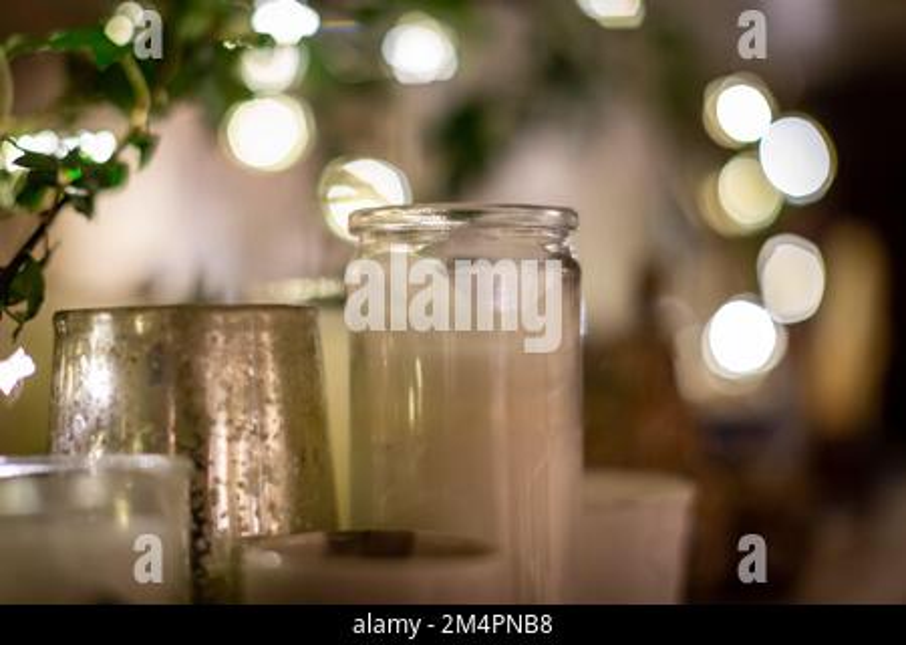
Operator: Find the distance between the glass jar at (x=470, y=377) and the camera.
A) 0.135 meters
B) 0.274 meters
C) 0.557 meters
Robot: C
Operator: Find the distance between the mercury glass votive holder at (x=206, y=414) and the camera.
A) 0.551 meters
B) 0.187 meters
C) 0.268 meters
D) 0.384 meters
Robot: A
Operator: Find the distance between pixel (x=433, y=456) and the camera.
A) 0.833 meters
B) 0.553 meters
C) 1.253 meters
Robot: B
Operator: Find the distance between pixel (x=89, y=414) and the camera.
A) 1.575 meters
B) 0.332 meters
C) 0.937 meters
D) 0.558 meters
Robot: D
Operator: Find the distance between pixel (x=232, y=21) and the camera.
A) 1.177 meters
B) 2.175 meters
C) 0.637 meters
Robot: C
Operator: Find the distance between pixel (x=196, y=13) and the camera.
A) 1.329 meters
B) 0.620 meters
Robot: B
